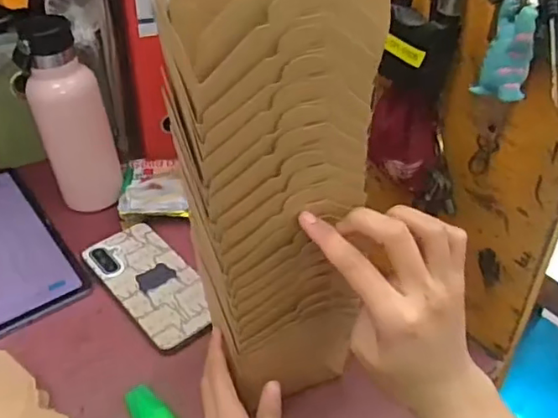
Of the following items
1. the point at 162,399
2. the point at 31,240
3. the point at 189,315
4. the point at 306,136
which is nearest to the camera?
the point at 306,136

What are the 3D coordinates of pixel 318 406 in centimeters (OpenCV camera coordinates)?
(3.1, 15.5, 47.7)

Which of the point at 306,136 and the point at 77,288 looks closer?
the point at 306,136

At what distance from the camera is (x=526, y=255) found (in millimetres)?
461

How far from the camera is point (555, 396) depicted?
3.924ft

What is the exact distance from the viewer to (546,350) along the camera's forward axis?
3.936 ft

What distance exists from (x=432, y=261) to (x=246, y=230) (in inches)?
4.20

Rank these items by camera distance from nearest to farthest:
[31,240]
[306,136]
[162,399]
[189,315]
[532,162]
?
1. [306,136]
2. [532,162]
3. [162,399]
4. [189,315]
5. [31,240]

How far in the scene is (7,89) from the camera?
66.9 centimetres

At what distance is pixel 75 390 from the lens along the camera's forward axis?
49.6 cm

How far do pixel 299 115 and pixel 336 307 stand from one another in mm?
157

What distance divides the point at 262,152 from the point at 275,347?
0.165 m

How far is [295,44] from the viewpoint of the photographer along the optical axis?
0.274 meters

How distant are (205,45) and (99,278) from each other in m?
0.372

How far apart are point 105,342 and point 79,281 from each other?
0.276 ft

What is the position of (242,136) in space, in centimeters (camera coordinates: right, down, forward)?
(-1.9, -3.9, 30.0)

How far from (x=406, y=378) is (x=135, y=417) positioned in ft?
0.783

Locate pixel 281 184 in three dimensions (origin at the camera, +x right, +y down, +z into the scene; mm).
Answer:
(1, -14, 320)

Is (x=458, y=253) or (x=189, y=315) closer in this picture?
(x=458, y=253)

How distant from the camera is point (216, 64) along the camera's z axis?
0.908 ft

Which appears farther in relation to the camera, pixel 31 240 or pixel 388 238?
pixel 31 240

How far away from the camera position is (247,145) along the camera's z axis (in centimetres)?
30.3

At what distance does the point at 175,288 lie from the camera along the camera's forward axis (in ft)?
1.885
